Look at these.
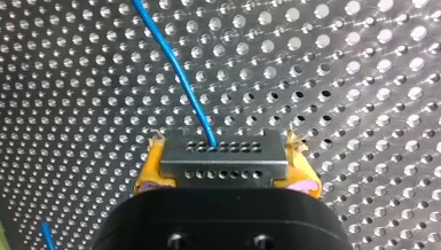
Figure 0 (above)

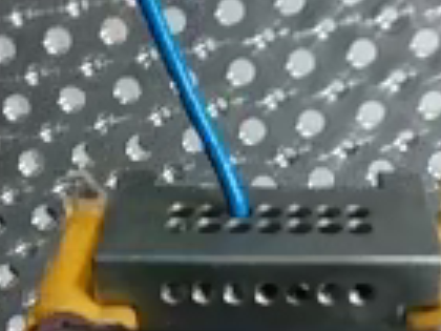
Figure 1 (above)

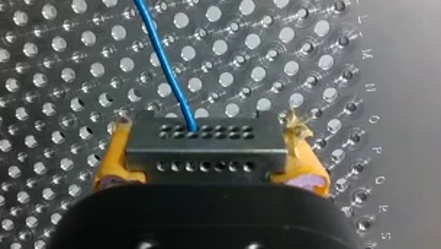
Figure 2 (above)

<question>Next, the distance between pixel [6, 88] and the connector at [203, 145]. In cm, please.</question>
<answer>22 cm</answer>
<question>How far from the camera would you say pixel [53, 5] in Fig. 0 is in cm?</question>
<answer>33 cm</answer>
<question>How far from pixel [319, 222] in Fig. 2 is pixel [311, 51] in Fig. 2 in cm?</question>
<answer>20 cm</answer>
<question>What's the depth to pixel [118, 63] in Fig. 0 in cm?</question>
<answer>32 cm</answer>
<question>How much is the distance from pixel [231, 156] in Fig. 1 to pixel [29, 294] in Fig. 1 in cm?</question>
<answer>9 cm</answer>
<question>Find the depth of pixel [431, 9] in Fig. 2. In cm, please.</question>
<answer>26 cm</answer>
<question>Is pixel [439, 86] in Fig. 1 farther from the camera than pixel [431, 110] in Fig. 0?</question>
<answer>Yes</answer>
